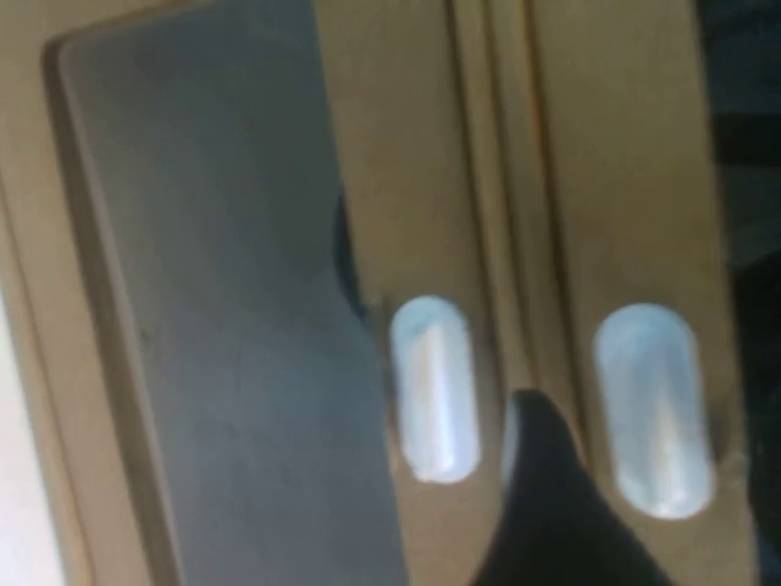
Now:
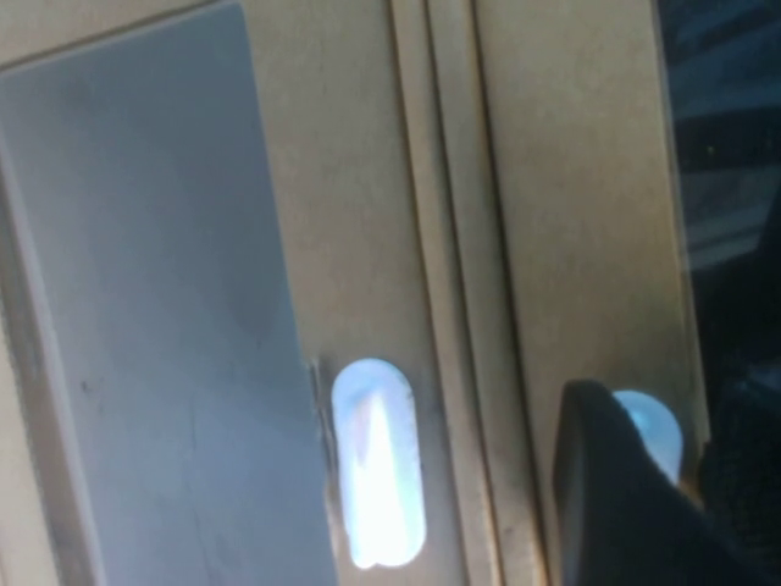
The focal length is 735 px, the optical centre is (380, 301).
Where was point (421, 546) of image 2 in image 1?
[474, 464]
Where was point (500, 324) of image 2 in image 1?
[549, 262]
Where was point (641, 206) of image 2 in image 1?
[680, 154]
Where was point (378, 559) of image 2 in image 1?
[433, 475]
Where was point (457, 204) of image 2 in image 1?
[511, 154]
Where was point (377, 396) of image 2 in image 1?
[436, 328]
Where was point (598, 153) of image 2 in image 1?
[642, 106]
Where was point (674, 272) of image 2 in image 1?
[708, 213]
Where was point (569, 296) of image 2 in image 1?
[612, 235]
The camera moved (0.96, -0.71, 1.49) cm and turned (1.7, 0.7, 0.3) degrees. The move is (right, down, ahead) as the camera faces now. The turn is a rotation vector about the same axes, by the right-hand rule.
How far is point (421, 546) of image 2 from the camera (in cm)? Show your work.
Same point in image 1: (474, 464)
Lens distortion: small
With the camera's turn undone = (474, 464) rotated by (-1.7, -0.7, -0.3) degrees = (466, 486)
Parallax in y = 486 − 546 = -60 px
Pixels from centre = 486 − 301 = 185 px
Depth = (focal length × move down − pixels from centre × move ahead) ÷ parallax = (735 × (-0.71) − 185 × 1.49) ÷ (-60) = (-521.85 − 275.65) ÷ (-60) = -797.5 ÷ (-60) = 13.3 cm
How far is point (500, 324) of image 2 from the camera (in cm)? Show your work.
Same point in image 1: (549, 262)
Lens distortion: small
With the camera's turn undone = (549, 262) rotated by (-1.7, -0.7, -0.3) degrees = (539, 283)
Parallax in y = 283 − 324 = -41 px
Pixels from centre = 283 − 301 = -18 px
Depth = (focal length × move down − pixels from centre × move ahead) ÷ parallax = (735 × (-0.71) − (-18) × 1.49) ÷ (-41) = (-521.85 − (-26.82)) ÷ (-41) = -495.03 ÷ (-41) = 12.1 cm
